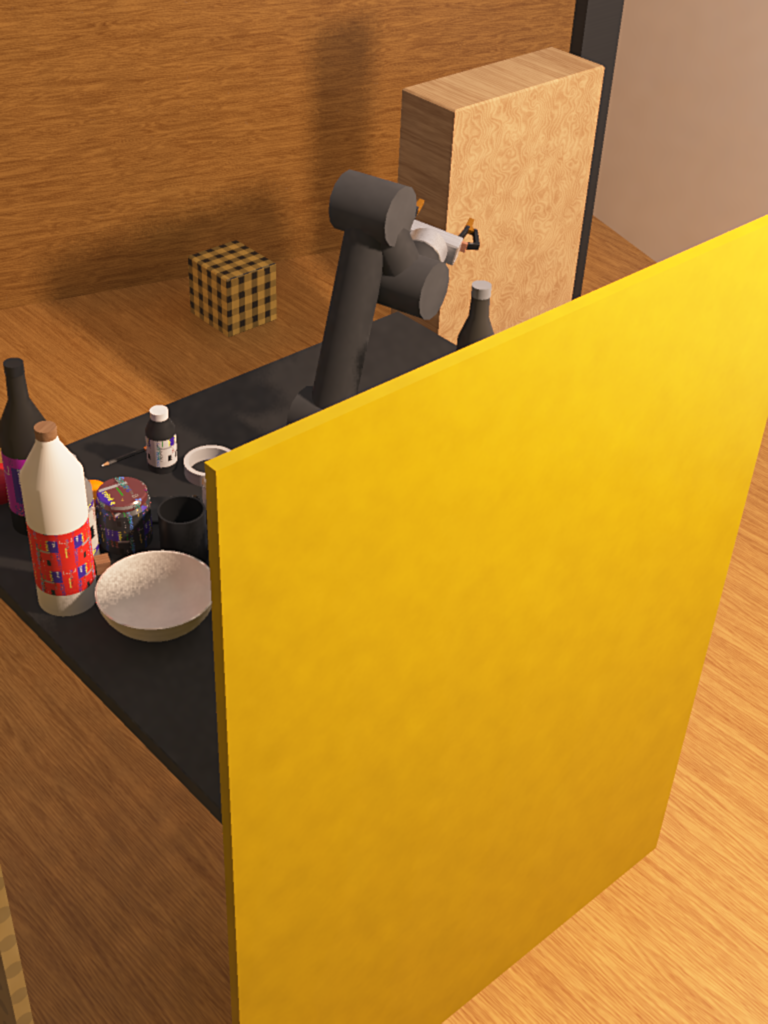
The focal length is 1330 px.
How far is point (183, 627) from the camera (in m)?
1.91
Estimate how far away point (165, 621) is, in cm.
198.6
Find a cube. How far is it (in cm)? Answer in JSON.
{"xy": [101, 563], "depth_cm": 205.8}
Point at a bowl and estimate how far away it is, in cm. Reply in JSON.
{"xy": [155, 595], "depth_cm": 202.7}
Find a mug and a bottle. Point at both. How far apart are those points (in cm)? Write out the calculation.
Mug: pixel (183, 526), depth ≈ 202.9 cm
Bottle: pixel (161, 441), depth ≈ 224.6 cm
Gap across the image ≈ 15.7 cm
Depth gap = 224.6 - 202.9 = 21.7 cm
Total distance = √(gap across the image² + depth gap²) = √(15.7² + 21.7²) = 26.8 cm
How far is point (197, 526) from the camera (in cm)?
204.3
